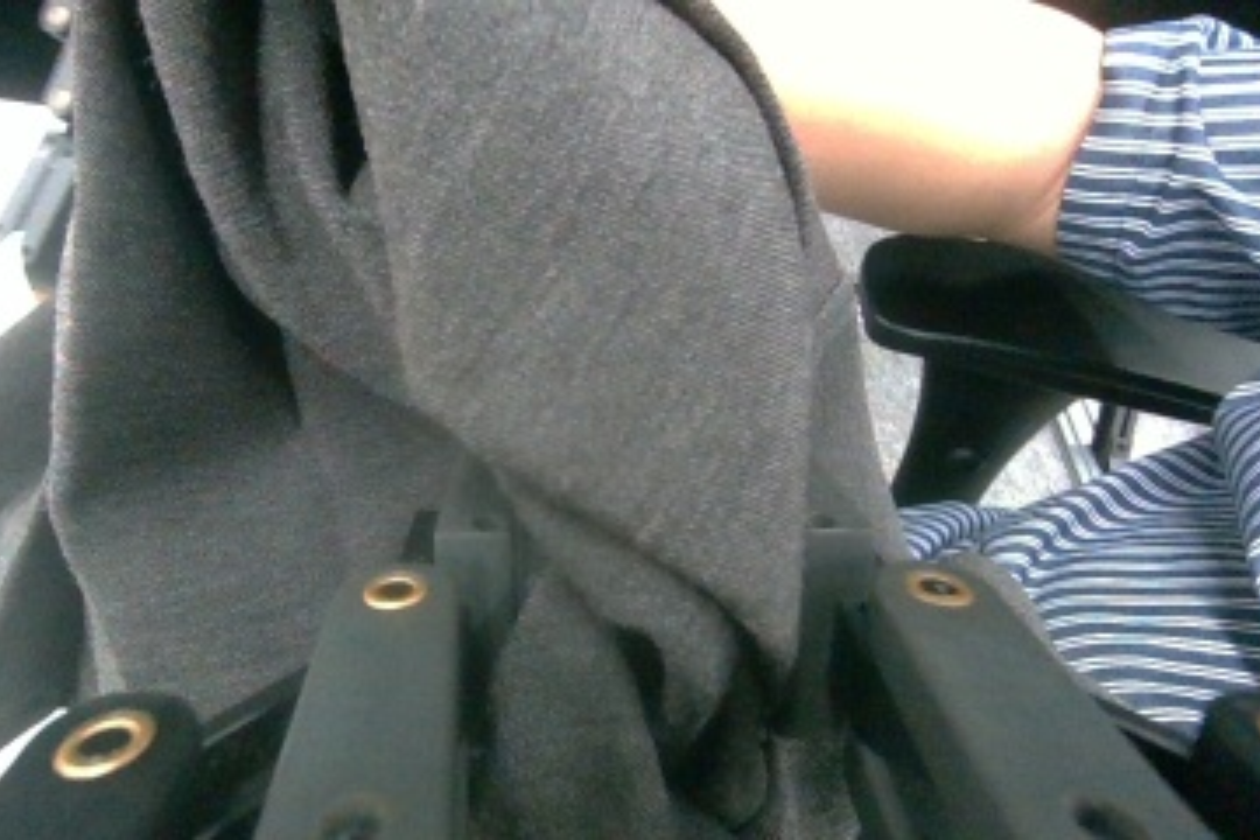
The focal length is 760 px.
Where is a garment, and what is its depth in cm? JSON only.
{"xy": [1146, 558], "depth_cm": 31.8}
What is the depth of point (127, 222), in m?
0.090
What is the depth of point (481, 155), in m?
0.075
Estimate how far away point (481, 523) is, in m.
0.086
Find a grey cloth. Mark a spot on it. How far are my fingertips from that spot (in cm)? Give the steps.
Where the fingertips would meet: pixel (611, 471), depth: about 11.4 cm
Grey cloth: pixel (449, 246), depth: about 7.7 cm
Ahead = object depth - fingertip depth = 7.7 - 11.4 = -3.7 cm
Right of the fingertips: about -1.9 cm
Down from the fingertips: about -2.5 cm
Straight-line distance = sqrt(ahead^2 + right^2 + down^2) = sqrt((-3.7)^2 + (-1.9)^2 + (-2.5)^2) = 4.9 cm
